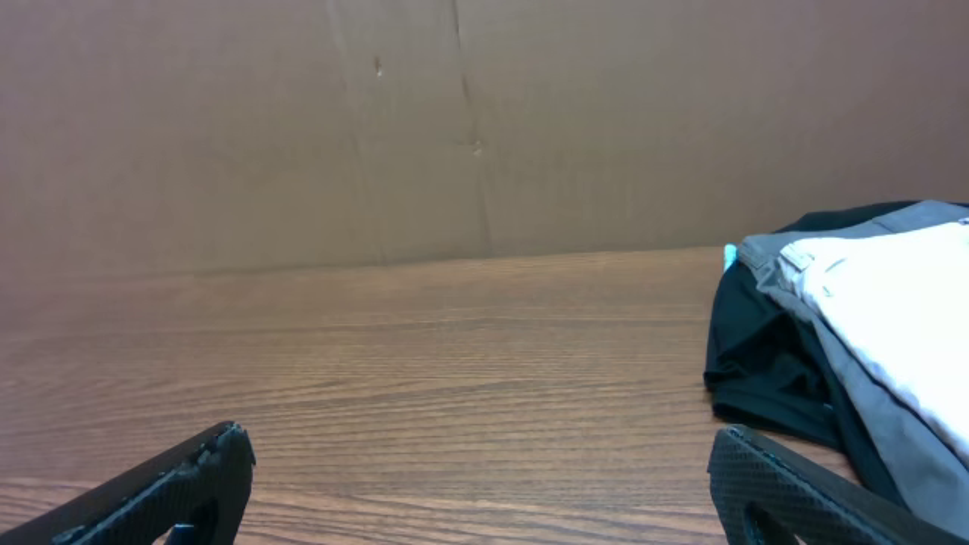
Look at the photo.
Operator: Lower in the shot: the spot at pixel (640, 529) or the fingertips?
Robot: the spot at pixel (640, 529)
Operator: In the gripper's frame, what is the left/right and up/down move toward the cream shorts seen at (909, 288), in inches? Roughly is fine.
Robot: 12 to the right / 3 down
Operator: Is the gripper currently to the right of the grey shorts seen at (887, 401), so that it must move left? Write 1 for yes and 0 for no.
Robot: 0
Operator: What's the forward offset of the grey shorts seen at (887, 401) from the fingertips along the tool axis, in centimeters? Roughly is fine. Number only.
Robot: 16
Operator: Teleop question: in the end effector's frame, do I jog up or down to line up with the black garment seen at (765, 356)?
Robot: down
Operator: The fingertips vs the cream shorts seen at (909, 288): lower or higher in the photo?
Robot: lower
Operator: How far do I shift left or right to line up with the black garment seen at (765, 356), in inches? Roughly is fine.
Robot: 8 to the right
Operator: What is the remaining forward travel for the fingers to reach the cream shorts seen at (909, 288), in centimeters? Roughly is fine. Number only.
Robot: 23
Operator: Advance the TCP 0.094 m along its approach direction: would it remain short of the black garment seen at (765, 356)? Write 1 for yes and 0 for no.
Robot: 1
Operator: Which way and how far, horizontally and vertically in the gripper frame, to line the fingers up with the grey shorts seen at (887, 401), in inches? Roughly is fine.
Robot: 9 to the right / 5 down
